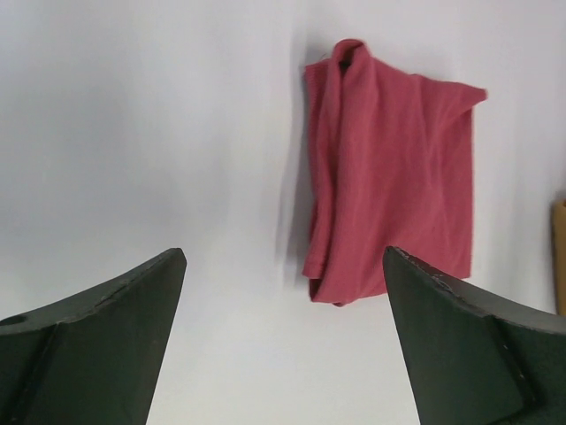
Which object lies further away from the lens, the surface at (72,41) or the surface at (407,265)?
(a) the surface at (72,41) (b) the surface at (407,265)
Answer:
(a) the surface at (72,41)
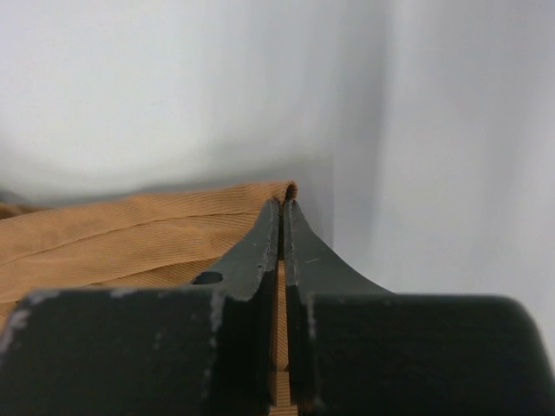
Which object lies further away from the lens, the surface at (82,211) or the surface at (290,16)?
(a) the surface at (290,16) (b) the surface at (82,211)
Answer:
(b) the surface at (82,211)
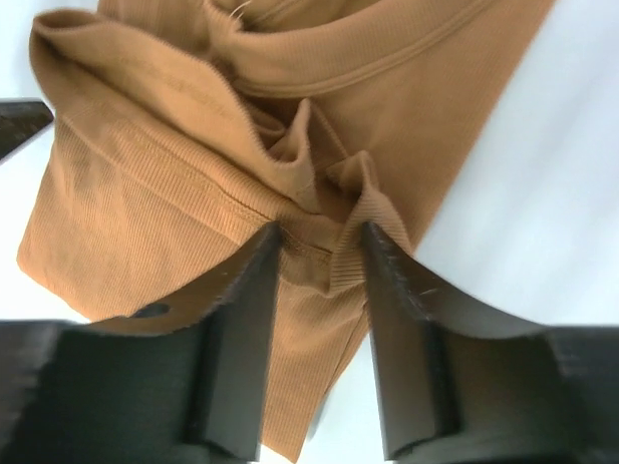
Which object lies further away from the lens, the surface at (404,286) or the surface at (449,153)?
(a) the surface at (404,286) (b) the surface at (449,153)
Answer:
(b) the surface at (449,153)
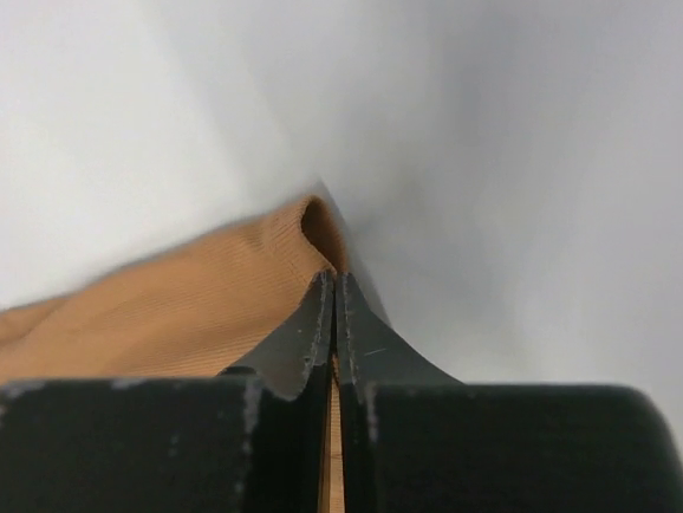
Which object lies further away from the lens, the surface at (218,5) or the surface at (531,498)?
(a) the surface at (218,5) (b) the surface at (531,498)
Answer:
(a) the surface at (218,5)
